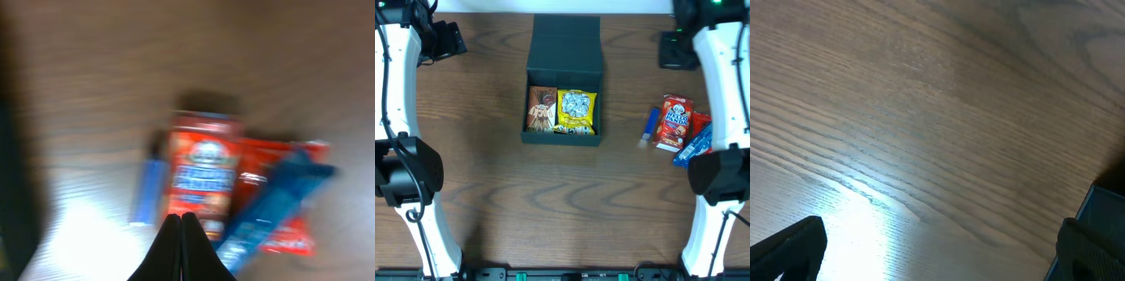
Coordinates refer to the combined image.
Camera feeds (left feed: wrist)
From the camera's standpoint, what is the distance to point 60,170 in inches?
11.48

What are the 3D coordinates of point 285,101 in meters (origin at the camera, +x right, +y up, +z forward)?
(0.124, 0.049, 0.327)

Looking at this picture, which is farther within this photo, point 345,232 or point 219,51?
point 345,232

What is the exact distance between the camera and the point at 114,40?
275 millimetres

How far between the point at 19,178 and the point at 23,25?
16.6 cm

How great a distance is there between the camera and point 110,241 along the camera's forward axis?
12.65 inches

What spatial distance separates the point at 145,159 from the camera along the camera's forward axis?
30.8 cm

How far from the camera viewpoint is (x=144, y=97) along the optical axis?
293mm

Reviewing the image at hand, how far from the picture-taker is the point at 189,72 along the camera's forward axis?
0.975 feet

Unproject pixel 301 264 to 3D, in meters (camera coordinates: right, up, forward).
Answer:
(0.171, -0.185, 0.384)

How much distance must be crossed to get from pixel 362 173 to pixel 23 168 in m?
0.448

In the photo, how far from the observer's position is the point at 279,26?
30.6 cm

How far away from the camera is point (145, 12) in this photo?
27.5cm

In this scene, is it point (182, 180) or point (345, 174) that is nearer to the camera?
point (182, 180)

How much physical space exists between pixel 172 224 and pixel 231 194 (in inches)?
10.36

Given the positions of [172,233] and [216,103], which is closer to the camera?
[172,233]

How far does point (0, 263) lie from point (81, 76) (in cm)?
20.3

